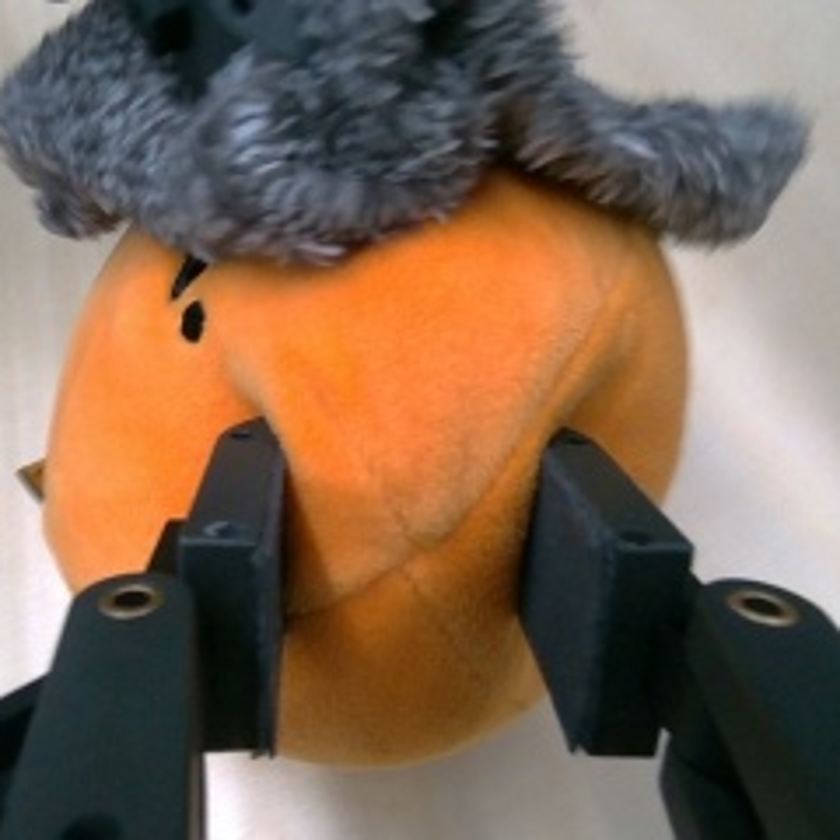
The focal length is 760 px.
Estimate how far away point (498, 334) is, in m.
0.09
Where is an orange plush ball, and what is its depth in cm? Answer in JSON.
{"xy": [488, 334], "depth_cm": 8.7}
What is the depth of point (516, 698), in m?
0.10
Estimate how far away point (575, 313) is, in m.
0.09
